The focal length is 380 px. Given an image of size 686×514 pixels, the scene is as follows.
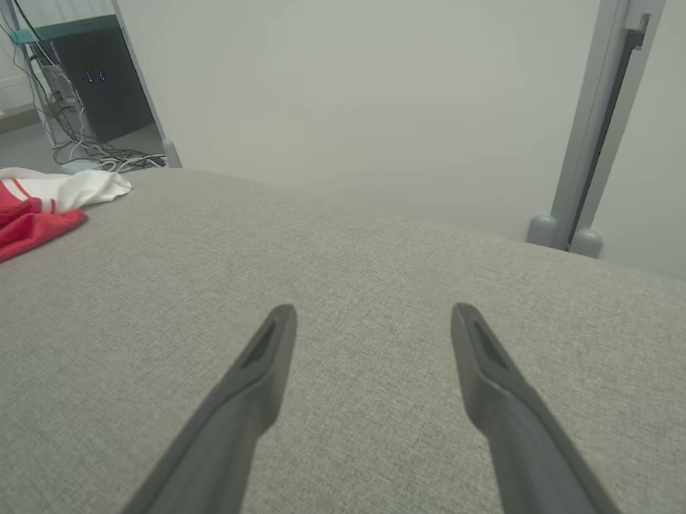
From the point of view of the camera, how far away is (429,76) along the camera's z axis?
1.892ft

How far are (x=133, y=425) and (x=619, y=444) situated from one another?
0.745ft

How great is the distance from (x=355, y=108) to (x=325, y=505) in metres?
0.642

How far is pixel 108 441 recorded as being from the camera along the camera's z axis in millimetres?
185

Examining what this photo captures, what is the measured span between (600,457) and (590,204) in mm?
466

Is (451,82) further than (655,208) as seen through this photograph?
Yes

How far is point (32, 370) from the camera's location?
0.758 ft

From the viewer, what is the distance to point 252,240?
13.18 inches

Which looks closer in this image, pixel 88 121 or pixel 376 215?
pixel 376 215

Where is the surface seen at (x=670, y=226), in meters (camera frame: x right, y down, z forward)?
(0.422, -0.040, 0.466)

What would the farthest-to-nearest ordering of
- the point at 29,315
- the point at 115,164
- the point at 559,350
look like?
the point at 115,164, the point at 29,315, the point at 559,350

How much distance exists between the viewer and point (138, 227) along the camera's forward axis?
380 mm

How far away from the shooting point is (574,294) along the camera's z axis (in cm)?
24.4

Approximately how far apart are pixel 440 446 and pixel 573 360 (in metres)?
0.091

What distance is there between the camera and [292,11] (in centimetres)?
65.9

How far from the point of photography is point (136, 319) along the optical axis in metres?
0.257

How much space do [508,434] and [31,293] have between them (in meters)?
0.356

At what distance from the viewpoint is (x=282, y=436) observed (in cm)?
17.4

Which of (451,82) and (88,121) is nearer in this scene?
(451,82)

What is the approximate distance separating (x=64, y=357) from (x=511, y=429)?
0.863 ft

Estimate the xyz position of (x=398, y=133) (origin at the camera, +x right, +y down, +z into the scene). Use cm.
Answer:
(9.3, -20.7, 65.6)

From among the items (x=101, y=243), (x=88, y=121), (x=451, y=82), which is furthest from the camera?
(x=88, y=121)

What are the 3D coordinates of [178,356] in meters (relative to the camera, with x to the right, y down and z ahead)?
(-0.095, 0.058, 0.225)
